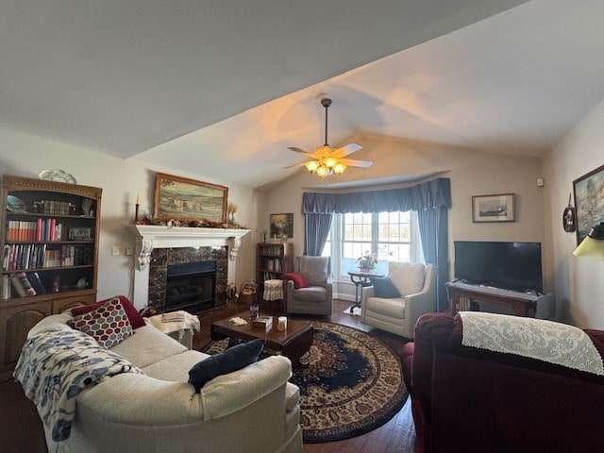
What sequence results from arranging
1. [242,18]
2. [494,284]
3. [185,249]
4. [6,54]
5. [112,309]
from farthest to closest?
[185,249], [494,284], [112,309], [6,54], [242,18]

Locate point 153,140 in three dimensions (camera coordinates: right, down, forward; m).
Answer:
(-1.56, -0.91, 2.56)

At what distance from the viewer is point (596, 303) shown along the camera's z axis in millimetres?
2020

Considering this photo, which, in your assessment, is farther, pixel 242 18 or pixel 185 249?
pixel 185 249

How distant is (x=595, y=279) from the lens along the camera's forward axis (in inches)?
80.0

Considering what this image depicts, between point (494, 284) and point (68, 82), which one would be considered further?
point (494, 284)

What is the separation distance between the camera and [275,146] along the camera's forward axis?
159 inches

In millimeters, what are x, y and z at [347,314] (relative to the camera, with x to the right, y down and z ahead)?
(795, 1533, 4250)

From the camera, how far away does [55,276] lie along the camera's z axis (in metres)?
2.68

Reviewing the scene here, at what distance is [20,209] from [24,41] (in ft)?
6.15

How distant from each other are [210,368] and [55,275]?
9.34 feet

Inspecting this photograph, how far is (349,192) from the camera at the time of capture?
504 cm

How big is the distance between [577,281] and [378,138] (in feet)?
10.3

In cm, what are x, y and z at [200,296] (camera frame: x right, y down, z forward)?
(-184, 128, 444)

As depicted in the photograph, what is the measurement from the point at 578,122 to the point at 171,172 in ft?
16.1

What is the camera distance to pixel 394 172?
4184mm

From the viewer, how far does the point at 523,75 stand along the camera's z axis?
1.78 metres

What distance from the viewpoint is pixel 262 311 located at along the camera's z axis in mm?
4473

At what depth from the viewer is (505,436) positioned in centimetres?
109

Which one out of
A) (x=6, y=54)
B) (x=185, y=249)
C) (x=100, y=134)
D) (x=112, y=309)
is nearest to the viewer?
(x=6, y=54)

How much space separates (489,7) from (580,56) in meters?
0.95

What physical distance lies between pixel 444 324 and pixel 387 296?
8.51 ft

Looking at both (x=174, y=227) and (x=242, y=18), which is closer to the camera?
(x=242, y=18)
